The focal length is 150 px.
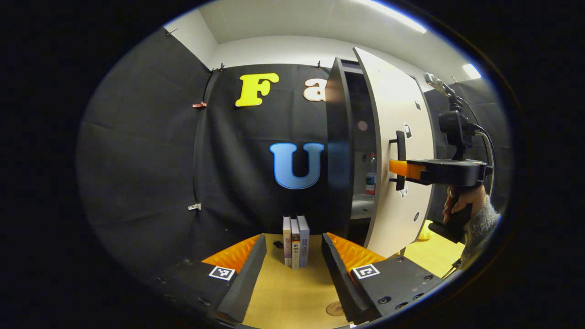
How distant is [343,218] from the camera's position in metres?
0.43

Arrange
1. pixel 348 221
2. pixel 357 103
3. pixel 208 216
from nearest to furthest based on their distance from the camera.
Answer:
pixel 348 221
pixel 357 103
pixel 208 216

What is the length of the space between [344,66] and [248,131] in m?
0.67

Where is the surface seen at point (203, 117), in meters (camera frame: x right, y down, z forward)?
(-0.586, -0.366, 0.802)

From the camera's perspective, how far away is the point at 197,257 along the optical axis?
604mm

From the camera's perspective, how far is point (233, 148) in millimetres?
838

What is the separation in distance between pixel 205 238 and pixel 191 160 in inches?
23.65

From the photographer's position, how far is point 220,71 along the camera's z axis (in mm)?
838

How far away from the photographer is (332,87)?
0.54 metres

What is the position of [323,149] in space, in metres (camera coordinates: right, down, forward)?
(0.194, -0.109, 0.848)

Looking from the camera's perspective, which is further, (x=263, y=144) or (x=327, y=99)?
(x=263, y=144)

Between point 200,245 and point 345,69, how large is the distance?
1295 millimetres

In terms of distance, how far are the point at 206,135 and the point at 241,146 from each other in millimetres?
257

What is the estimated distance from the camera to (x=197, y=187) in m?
0.77

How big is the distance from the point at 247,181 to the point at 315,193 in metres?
0.42

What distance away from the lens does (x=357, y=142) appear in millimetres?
686

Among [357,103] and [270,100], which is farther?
[270,100]

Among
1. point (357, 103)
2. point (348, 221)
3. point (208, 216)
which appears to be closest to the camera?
point (348, 221)

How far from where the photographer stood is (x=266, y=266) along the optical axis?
19.63 inches

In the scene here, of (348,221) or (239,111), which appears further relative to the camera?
(239,111)

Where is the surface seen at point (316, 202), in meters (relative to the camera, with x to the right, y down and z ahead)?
(0.151, 0.251, 0.854)

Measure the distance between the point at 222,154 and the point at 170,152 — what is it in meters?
0.33

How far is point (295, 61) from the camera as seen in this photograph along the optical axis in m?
0.91
